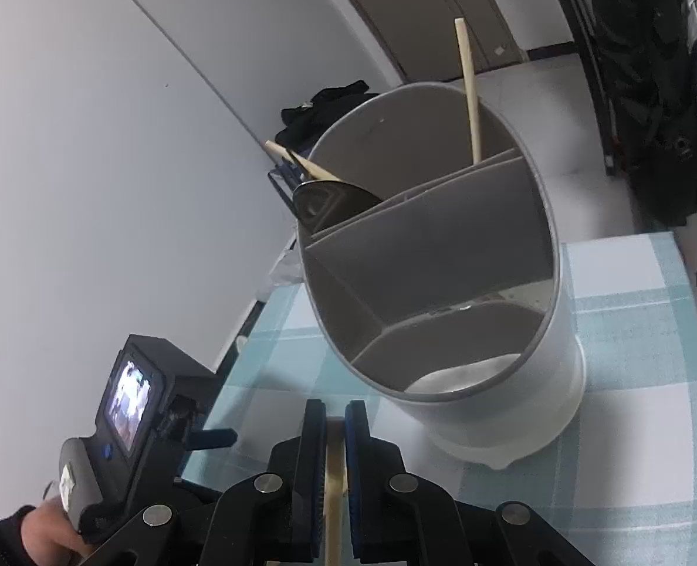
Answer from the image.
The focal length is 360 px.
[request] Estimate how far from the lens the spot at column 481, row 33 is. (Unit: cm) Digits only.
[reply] 176.6
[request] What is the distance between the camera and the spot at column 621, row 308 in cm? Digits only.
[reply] 19.4
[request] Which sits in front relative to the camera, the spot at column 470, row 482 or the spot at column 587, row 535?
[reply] spot at column 587, row 535
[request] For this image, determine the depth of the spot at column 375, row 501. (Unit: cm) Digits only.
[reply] 6.7
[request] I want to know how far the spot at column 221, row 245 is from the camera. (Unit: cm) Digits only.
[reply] 114.5
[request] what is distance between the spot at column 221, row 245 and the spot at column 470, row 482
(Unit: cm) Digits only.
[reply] 110.9
